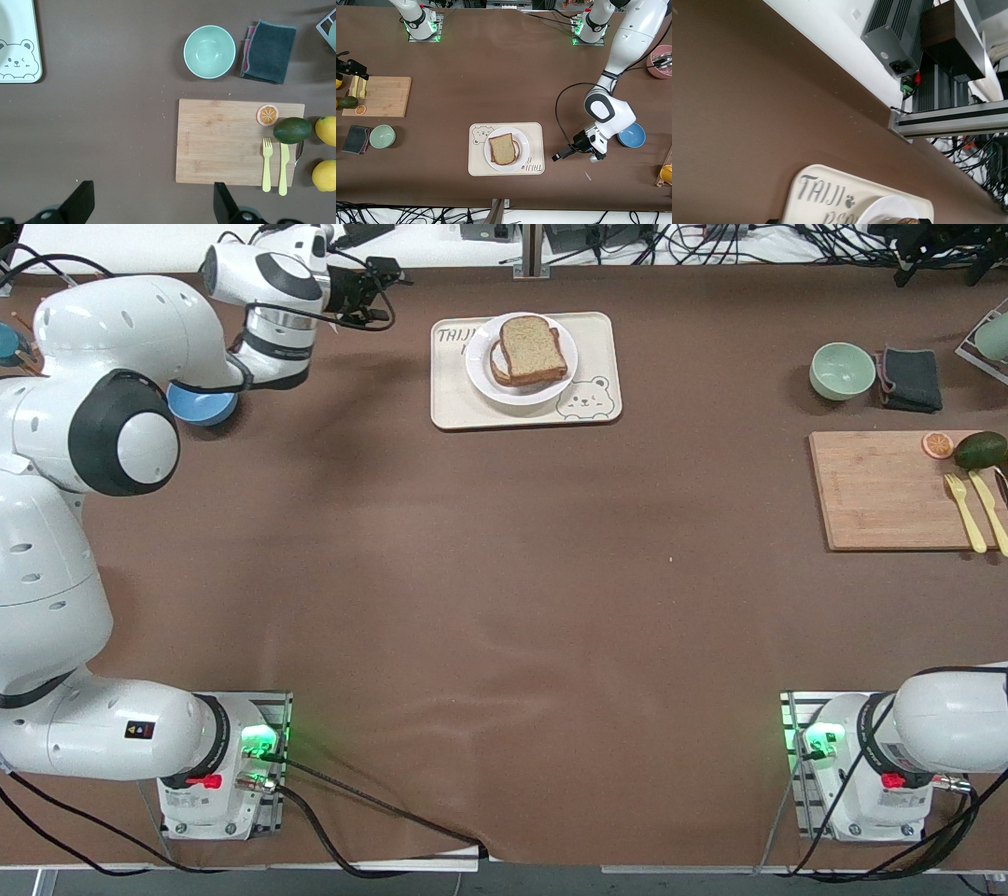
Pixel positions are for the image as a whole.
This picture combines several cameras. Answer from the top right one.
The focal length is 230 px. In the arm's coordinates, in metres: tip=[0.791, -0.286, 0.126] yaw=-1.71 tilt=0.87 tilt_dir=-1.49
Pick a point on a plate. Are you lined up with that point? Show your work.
Plate: at (877, 213)
Spot straight below the gripper: (762, 201)
Error right in the picture ≈ 0.183 m
Error up in the picture ≈ -0.048 m
Picture right, in the arm's axes = (cos(yaw), sin(yaw)) = (cos(-1.71), sin(-1.71)) = (-0.139, -0.990)
Picture up, in the arm's axes = (-sin(yaw), cos(yaw)) = (0.990, -0.139)
Move = error right · picture right + error up · picture up = 0.183 · (-0.139, -0.990) + (-0.048) · (0.990, -0.139) = (-0.073, -0.174) m
Goal = tip + move = (0.791, -0.286) + (-0.073, -0.174) = (0.718, -0.460) m
Length of the move = √((-0.073)² + (-0.174)²) = 0.189 m
Lined up (within 0.02 m)? 0.189 ≥ 0.02, so no
